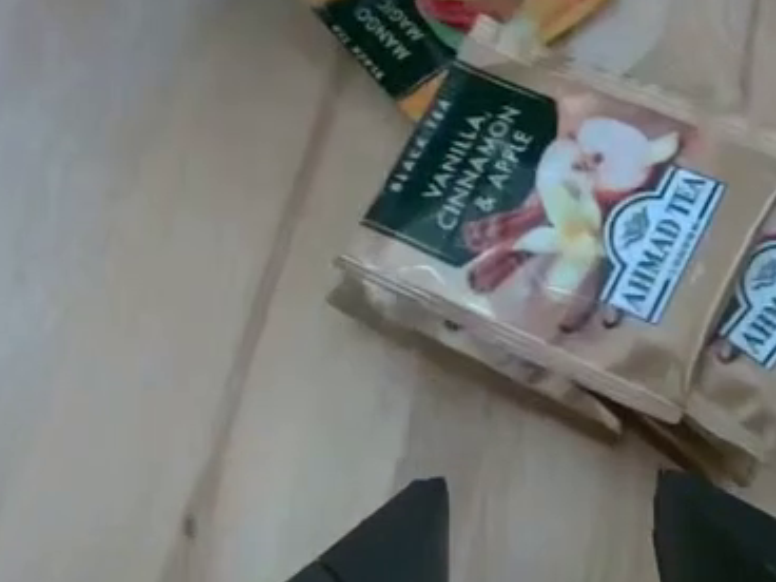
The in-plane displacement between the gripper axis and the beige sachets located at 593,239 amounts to 1.1 cm to the right and 3.4 cm up.
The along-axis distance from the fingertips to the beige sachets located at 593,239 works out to 3.7 cm.
